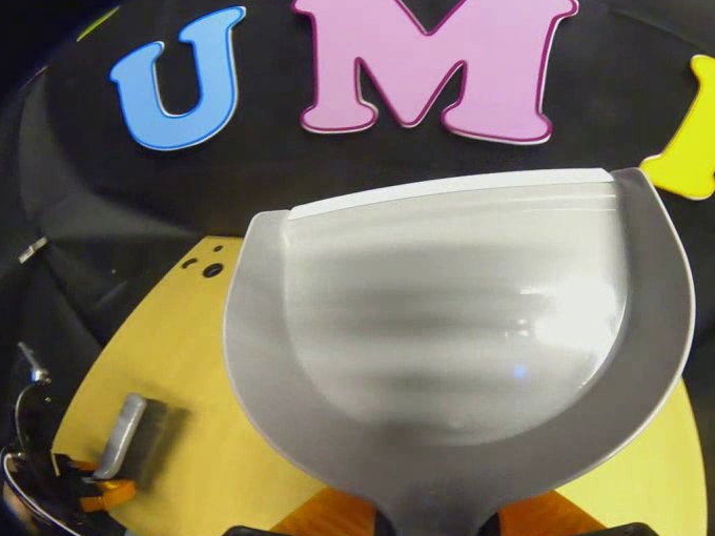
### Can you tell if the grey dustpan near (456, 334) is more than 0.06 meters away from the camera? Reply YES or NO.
YES.

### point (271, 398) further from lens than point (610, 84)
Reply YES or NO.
NO.

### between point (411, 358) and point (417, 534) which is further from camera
point (411, 358)

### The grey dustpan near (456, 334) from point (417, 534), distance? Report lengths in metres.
0.096

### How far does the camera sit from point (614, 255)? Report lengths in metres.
0.122

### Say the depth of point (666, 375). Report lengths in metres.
0.072

